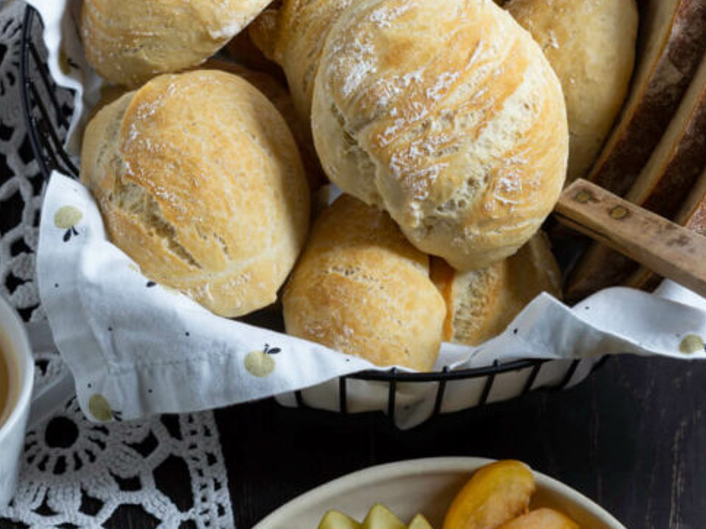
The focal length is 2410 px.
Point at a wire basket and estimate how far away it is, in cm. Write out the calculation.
Pixel: (342, 387)
Endpoints: (24, 101), (477, 406)
Size in pixels = √((477 − 24)² + (406 − 101)²) = 546 px
Actual size ≈ 17.7 cm
Depth = focal length × actual size ÷ size in pixels = 2410 × 17.7 ÷ 546 = 78.1 cm
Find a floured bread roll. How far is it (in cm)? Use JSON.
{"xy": [443, 117], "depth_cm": 74.5}
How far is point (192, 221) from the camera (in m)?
0.762
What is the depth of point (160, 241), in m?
0.766
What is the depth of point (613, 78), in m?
0.792
